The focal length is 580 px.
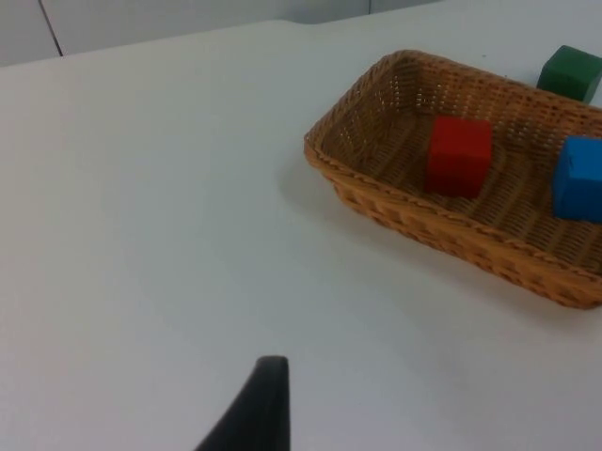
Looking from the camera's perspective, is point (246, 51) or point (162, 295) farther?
point (246, 51)

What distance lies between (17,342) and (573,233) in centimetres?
45.9

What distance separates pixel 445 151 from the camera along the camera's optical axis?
1.596ft

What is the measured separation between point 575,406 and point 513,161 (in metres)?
0.24

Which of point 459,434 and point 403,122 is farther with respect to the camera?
point 403,122

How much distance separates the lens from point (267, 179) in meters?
0.56

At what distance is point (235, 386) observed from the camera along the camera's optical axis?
42.0cm

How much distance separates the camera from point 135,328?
0.45 m

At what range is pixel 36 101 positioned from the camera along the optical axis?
0.64 metres

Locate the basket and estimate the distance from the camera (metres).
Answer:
(395, 210), 0.476 metres

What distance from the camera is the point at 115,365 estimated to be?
0.43 m

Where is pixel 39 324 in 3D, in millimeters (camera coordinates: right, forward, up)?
(-209, 458, -70)

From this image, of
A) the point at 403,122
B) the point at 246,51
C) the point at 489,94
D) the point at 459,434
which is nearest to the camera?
the point at 459,434

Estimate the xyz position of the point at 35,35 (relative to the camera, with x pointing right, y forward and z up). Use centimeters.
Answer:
(-31.1, 67.1, 23.2)

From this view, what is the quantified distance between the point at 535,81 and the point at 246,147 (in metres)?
0.33

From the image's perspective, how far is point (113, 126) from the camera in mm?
613

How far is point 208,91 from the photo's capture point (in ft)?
2.13

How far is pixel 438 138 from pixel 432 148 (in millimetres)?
12
